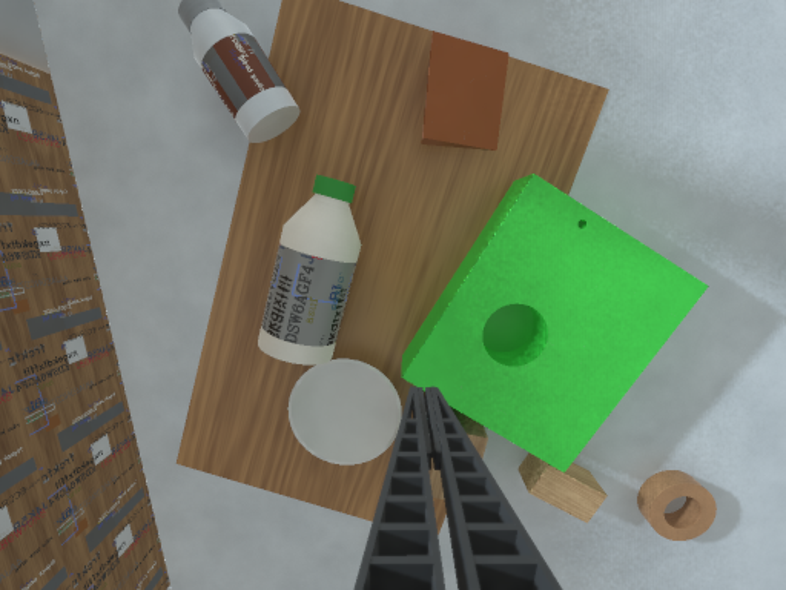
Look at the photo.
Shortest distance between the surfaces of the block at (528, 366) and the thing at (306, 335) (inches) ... 2.2
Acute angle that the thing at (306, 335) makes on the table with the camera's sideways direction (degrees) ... 75
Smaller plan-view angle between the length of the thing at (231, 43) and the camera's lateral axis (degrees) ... 58
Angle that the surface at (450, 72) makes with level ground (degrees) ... 23
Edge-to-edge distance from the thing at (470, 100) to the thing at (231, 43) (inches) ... 3.7
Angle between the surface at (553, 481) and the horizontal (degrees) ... 0
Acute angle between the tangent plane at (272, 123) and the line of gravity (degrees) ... 0
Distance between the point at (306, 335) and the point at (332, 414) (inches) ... 4.1
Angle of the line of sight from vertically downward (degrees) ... 11
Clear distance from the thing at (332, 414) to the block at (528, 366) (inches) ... 0.7
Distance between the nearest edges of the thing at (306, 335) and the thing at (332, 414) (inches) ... 0.2
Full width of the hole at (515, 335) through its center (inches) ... 1.9
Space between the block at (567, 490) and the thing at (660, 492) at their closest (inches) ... 2.0
